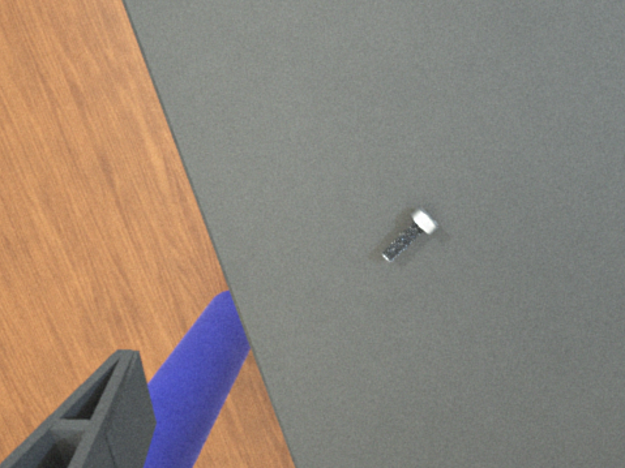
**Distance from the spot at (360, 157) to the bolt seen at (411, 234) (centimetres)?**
3.6 cm

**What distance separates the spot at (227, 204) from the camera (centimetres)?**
26.5 cm

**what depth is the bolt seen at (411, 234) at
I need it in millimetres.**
253 mm

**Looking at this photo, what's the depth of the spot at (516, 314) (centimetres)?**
26.4 cm

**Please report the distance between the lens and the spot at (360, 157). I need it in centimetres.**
25.5 cm

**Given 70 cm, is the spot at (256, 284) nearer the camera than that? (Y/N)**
Y

